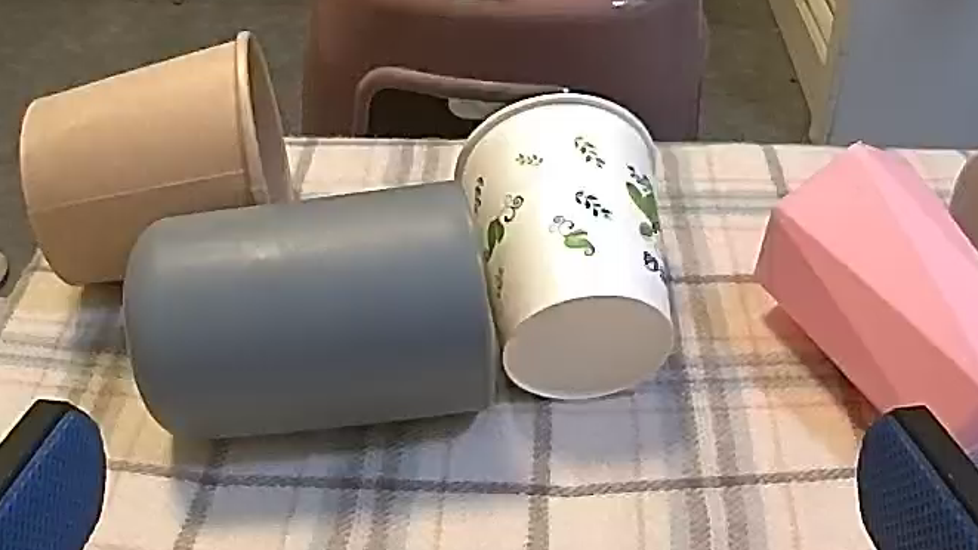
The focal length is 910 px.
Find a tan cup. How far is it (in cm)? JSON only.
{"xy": [175, 136], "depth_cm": 29.4}
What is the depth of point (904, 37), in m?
1.18
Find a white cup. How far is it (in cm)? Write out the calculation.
Location: (561, 170)
Edge pixels: (547, 94), (582, 398)
Size in the image = √((582 - 547)² + (398 - 94)²) = 306 px
Physical size ≈ 10.2 cm
Distance = focal length · physical size / size in the image = 910 · 10.2 / 306 = 30.3 cm
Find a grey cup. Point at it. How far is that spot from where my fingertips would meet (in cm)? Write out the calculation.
Where the fingertips would meet: pixel (482, 387), depth ≈ 13.1 cm
Grey cup: pixel (348, 311), depth ≈ 24.3 cm
Forward = object depth - fingertip depth = 24.3 - 13.1 = 11.2 cm
Right of the fingertips ≈ -3.6 cm
Down from the fingertips ≈ 0.9 cm
Straight-line distance = √(forward² + right² + down²) = √(11.2² + (-3.6)² + 0.9²) = 11.8 cm
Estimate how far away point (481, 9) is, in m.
0.69
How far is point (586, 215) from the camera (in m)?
0.28
